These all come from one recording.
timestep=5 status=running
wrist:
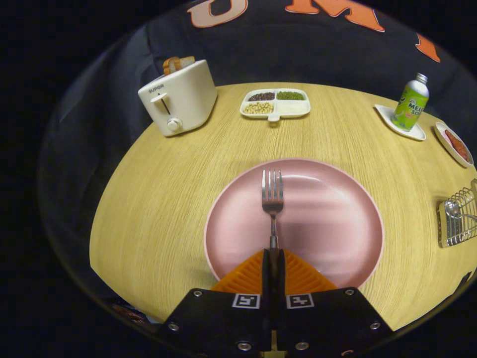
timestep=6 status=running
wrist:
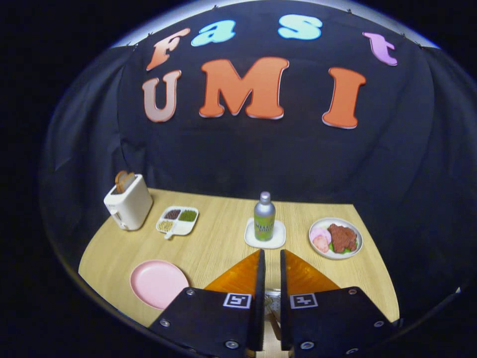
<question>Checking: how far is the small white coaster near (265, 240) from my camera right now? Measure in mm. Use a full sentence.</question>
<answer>The range from the camera to the small white coaster near (265, 240) is 494 mm.</answer>
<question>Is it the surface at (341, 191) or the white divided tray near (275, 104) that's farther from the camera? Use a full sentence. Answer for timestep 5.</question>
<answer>Of the surface at (341, 191) and the white divided tray near (275, 104), the more distant from the viewpoint is the white divided tray near (275, 104).</answer>
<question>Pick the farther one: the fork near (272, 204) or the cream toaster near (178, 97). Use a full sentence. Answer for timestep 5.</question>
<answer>Given the fork near (272, 204) and the cream toaster near (178, 97), the farther one from the lens is the cream toaster.</answer>
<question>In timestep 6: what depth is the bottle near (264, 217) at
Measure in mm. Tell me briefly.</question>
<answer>The depth of the bottle near (264, 217) is 428 mm.</answer>
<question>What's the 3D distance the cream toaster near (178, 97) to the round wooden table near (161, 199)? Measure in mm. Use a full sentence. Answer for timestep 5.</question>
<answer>From the cream toaster near (178, 97) to the round wooden table near (161, 199) it is 223 mm.</answer>
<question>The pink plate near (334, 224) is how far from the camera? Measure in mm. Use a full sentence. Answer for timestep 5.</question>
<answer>Measured from the camera, the pink plate near (334, 224) is 168 mm away.</answer>
